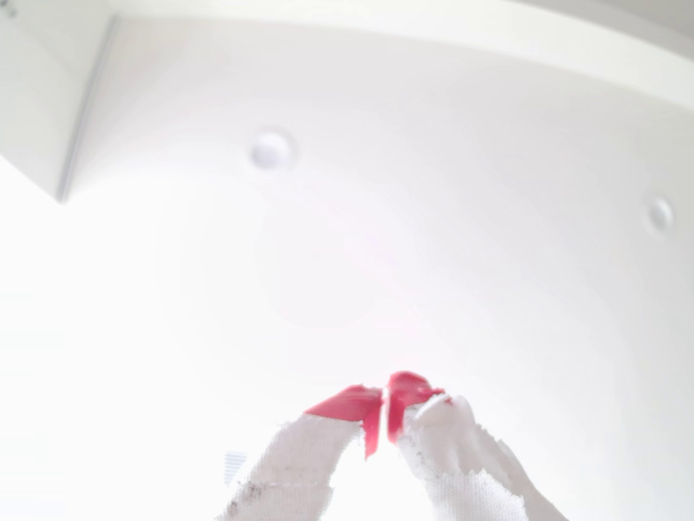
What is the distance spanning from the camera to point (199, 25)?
0.467m

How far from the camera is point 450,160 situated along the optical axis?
1.486 ft

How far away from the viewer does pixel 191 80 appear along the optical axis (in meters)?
0.457

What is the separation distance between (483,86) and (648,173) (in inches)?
6.73

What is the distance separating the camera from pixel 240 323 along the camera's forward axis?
0.424 meters

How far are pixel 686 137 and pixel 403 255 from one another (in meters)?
0.317

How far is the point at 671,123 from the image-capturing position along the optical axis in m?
0.480

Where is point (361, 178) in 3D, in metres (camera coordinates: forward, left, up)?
(0.446, -0.011, 0.062)

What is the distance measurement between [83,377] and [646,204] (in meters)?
0.487

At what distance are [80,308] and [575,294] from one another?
38.7 centimetres

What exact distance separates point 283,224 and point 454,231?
5.02 inches

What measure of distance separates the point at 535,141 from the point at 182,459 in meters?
0.374

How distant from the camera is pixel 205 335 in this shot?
1.381 feet

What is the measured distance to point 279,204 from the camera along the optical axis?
440mm

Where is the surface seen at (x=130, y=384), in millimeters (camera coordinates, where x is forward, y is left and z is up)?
(411, 161, -92)

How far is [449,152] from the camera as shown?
454 mm

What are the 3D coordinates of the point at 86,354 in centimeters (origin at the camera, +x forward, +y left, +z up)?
(41.3, 19.9, -7.1)

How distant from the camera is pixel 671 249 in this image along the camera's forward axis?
45.4cm
